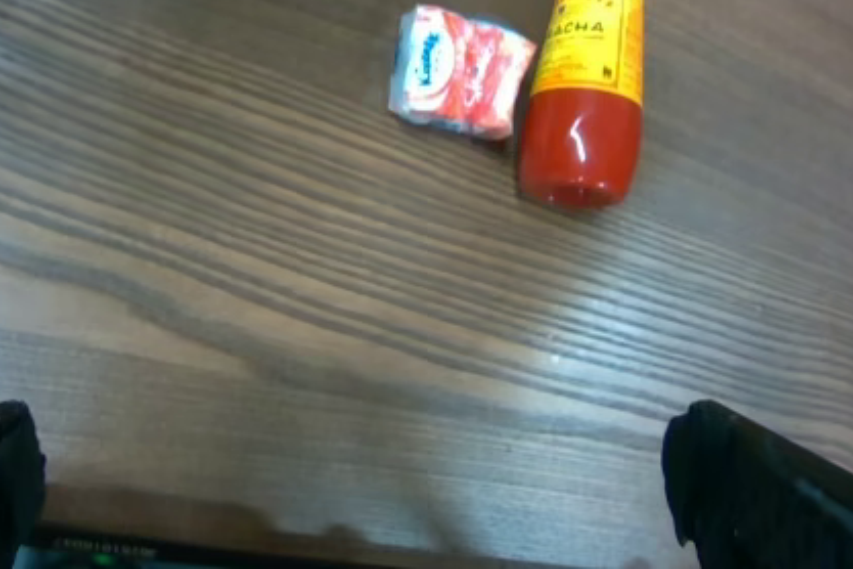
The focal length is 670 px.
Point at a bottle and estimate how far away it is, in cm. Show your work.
Position in the image: (581, 127)
Opposite edges: (546, 41), (640, 57)
Size in the image = √((640 − 546)² + (57 − 41)²) = 95 px
Actual size ≈ 4.9 cm
Distance from the camera = focal length × actual size / size in the image = 670 × 4.9 / 95 = 34.6 cm
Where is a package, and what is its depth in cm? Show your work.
Position in the image: (465, 58)
Opposite edges: (398, 57), (517, 89)
Size in the image = √((517 − 398)² + (89 − 57)²) = 123 px
Actual size ≈ 6.4 cm
Distance from the camera = focal length × actual size / size in the image = 670 × 6.4 / 123 = 34.9 cm
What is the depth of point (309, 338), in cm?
34.1
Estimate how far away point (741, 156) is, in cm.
43.3
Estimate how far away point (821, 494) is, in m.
0.07
